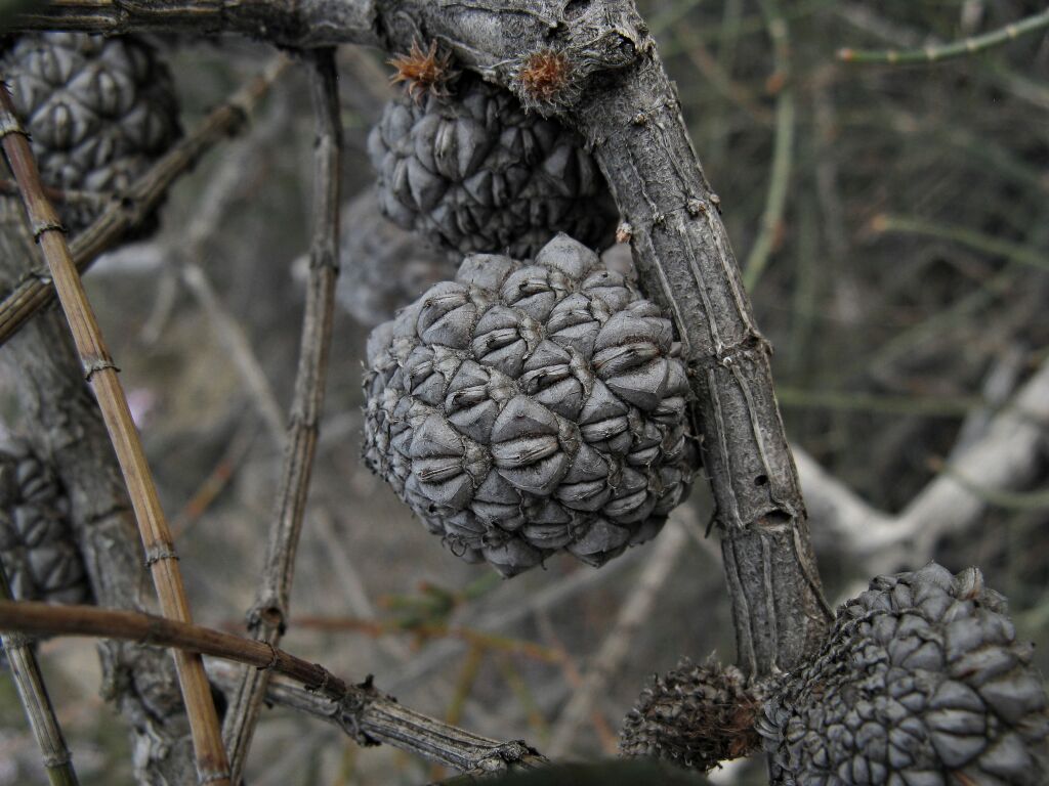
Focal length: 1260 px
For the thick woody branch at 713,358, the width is 0.6 cm.
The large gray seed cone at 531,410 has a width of 2.5 cm.
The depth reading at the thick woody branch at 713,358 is 9.6 cm.
